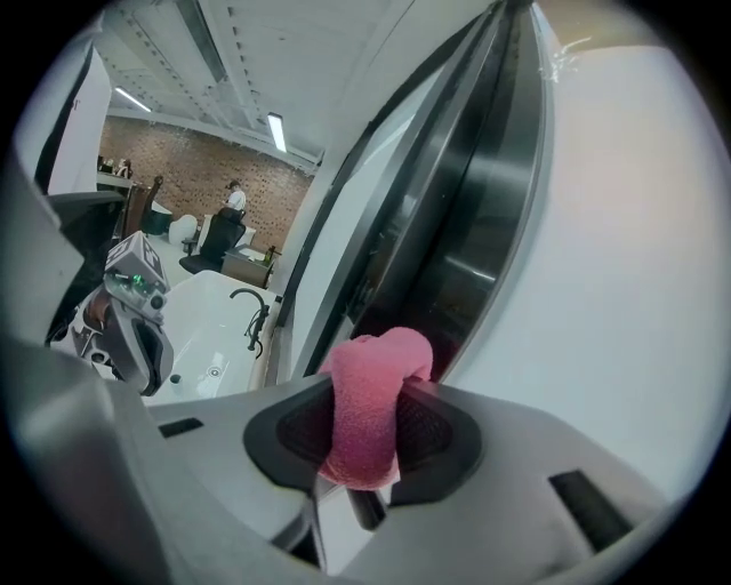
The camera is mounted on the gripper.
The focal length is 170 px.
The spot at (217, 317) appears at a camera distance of 136 centimeters.
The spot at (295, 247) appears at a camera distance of 262 centimeters.
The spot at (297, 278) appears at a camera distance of 181 centimeters.
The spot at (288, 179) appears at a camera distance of 342 centimeters.
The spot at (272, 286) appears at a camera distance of 273 centimeters.
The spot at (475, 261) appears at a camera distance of 12 centimeters.
